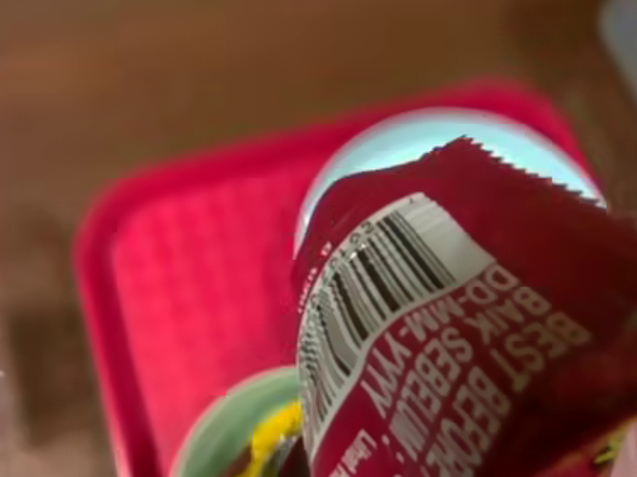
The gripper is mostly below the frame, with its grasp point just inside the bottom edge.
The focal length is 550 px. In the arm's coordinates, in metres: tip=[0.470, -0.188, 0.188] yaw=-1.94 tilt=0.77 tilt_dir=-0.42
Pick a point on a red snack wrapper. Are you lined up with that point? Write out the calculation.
Red snack wrapper: at (510, 318)
Spot straight below the gripper: (330, 462)
Gap right in the image: about 0.014 m
Gap up in the image: about 0.014 m
Image right, in the arm's axes = (cos(yaw), sin(yaw)) = (cos(-1.94), sin(-1.94)) = (-0.361, -0.933)
Image up, in the arm's axes = (-sin(yaw), cos(yaw)) = (0.933, -0.361)
Move = gap right * image right + gap up * image up = 0.014 * (-0.361, -0.933) + 0.014 * (0.933, -0.361) = (0.008, -0.018) m
New position = tip + move = (0.470, -0.188) + (0.008, -0.018) = (0.478, -0.206) m
Length of the move = sqrt(0.008^2 + (-0.018)^2) = 0.01970 m
Lined up (within 0.02 m)? 0.01970 < 0.02, so yes
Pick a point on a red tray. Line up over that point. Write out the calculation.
Red tray: at (186, 238)
Spot straight below the gripper: (330, 462)
Gap right in the image: about -0.074 m
Gap up in the image: about 0.115 m
Image right, in the arm's axes = (cos(yaw), sin(yaw)) = (cos(-1.94), sin(-1.94)) = (-0.361, -0.933)
Image up, in the arm's axes = (-sin(yaw), cos(yaw)) = (0.933, -0.361)
Move = gap right * image right + gap up * image up = -0.074 * (-0.361, -0.933) + 0.115 * (0.933, -0.361) = (0.134, 0.028) m
New position = tip + move = (0.470, -0.188) + (0.134, 0.028) = (0.604, -0.160) m
Length of the move = sqrt(0.134^2 + 0.028^2) = 0.137 m
Lined up to begin with (within 0.02 m)? 0.137 >= 0.02, so no
